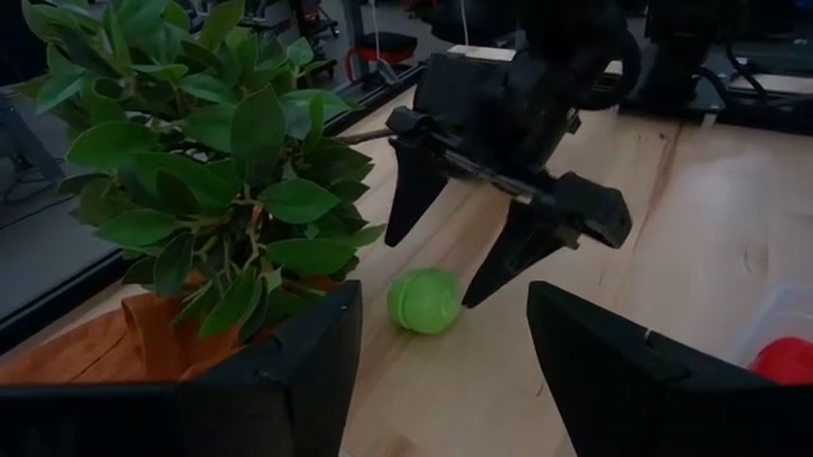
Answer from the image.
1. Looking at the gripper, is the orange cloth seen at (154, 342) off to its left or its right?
left
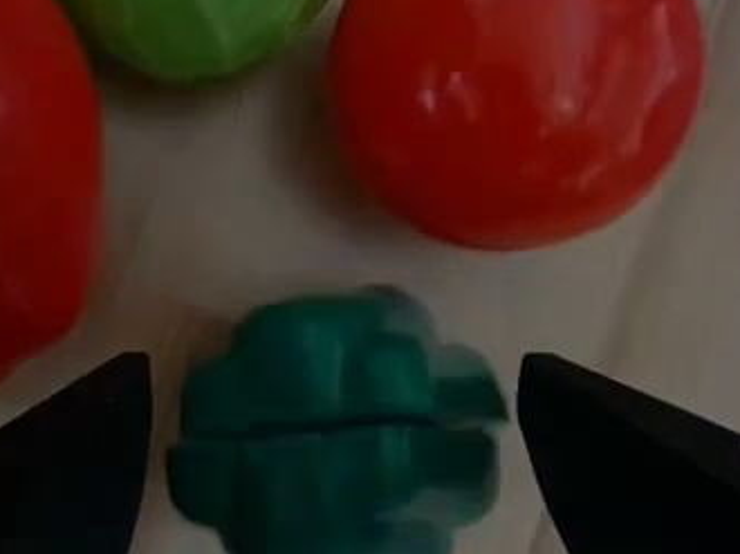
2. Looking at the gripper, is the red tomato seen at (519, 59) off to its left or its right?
right
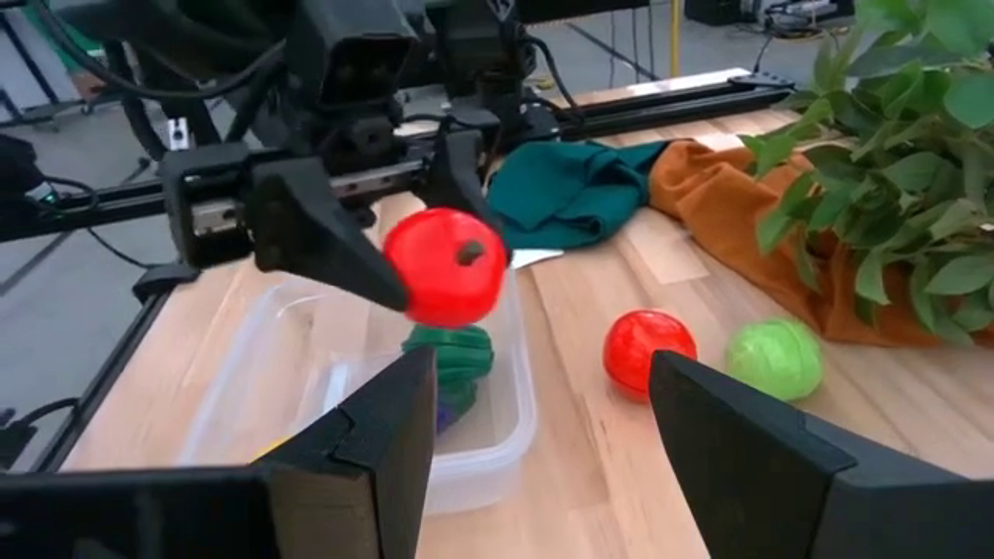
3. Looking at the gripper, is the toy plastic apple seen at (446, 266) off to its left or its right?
left
